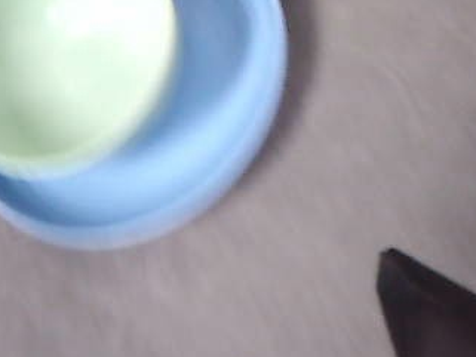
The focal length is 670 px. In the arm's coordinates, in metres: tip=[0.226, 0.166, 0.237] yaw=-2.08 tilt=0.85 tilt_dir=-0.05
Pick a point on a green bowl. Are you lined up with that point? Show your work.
Green bowl: at (58, 54)
Where the gripper would land if lowered straight down: (358, 333)
Gap right in the image ≈ -0.150 m
Gap up in the image ≈ 0.157 m
Image right, in the arm's axes = (cos(yaw), sin(yaw)) = (cos(-2.08), sin(-2.08)) = (-0.487, -0.873)
Image up, in the arm's axes = (-sin(yaw), cos(yaw)) = (0.873, -0.487)
Move = gap right * image right + gap up * image up = -0.150 * (-0.487, -0.873) + 0.157 * (0.873, -0.487) = (0.210, 0.054) m
New position = tip + move = (0.226, 0.166) + (0.210, 0.054) = (0.436, 0.220) m
Distance to move = sqrt(0.210^2 + 0.054^2) = 0.217 m
Lined up (within 0.02 m)? 0.217 >= 0.02, so no
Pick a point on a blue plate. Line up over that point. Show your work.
Blue plate: at (203, 137)
Where the gripper would land if lowered straight down: (358, 333)
Gap right in the image ≈ -0.066 m
Gap up in the image ≈ 0.097 m
Image right, in the arm's axes = (cos(yaw), sin(yaw)) = (cos(-2.08), sin(-2.08)) = (-0.487, -0.873)
Image up, in the arm's axes = (-sin(yaw), cos(yaw)) = (0.873, -0.487)
Move = gap right * image right + gap up * image up = -0.066 * (-0.487, -0.873) + 0.097 * (0.873, -0.487) = (0.117, 0.010) m
New position = tip + move = (0.226, 0.166) + (0.117, 0.010) = (0.343, 0.176) m
Distance to move = sqrt(0.117^2 + 0.010^2) = 0.117 m
Already lined up (within 0.02 m)? 0.117 >= 0.02, so no
